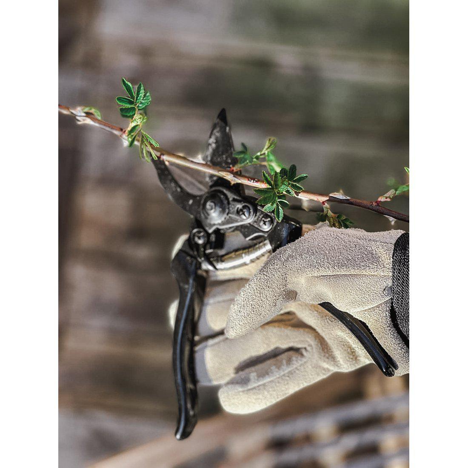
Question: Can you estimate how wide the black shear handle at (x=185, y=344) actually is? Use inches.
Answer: Looks like 0.5 inches.

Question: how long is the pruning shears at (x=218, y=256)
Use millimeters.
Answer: Best guess, 198 millimeters.

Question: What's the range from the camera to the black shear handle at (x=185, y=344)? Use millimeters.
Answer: Its depth is about 410 millimeters.

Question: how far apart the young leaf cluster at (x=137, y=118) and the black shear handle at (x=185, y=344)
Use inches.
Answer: Around 5.6 inches.

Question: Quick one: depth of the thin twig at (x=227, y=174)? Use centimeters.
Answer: 38.7 centimeters from the camera.

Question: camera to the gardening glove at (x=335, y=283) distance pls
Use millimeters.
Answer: Maybe 358 millimeters.

